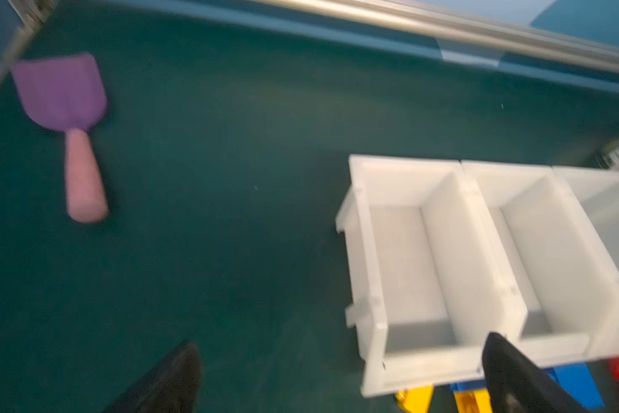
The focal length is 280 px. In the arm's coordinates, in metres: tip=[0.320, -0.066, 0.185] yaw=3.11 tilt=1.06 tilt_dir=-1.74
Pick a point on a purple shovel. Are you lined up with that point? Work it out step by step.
Purple shovel: at (61, 91)
Spot straight below the gripper: (289, 364)
Error right in the image ≈ -0.249 m
Error up in the image ≈ 0.219 m
Image right, in the arm's axes = (cos(yaw), sin(yaw)) = (cos(3.11), sin(3.11)) = (-1.000, 0.032)
Image up, in the arm's axes = (-sin(yaw), cos(yaw)) = (-0.032, -1.000)
Move = error right × image right + error up × image up = -0.249 × (-1.000, 0.032) + 0.219 × (-0.032, -1.000) = (0.242, -0.227) m
Goal = tip + move = (0.320, -0.066) + (0.242, -0.227) = (0.562, -0.293) m
Length of the move = √(0.242² + (-0.227)²) = 0.332 m
Lined up (within 0.02 m)? 0.332 ≥ 0.02, so no
